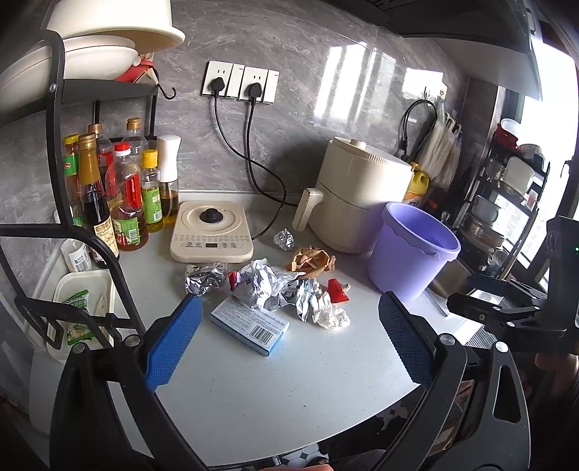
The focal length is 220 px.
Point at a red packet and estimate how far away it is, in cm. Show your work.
Position in the image: (337, 291)
Edges: (332, 278), (340, 302)
Size in the image = √((340 − 332)² + (302 − 278)²) = 25 px
True size ≈ 4.6 cm
Distance = focal length × true size / size in the image = 220 × 4.6 / 25 = 40.5 cm
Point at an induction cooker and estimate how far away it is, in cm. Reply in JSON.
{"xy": [211, 232], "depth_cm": 45.6}
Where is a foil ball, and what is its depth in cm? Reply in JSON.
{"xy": [284, 239], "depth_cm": 48.6}
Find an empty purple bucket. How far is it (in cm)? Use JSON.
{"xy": [412, 250], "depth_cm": 36.1}
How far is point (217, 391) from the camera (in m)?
0.220
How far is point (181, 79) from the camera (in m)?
0.377
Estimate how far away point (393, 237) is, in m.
0.394
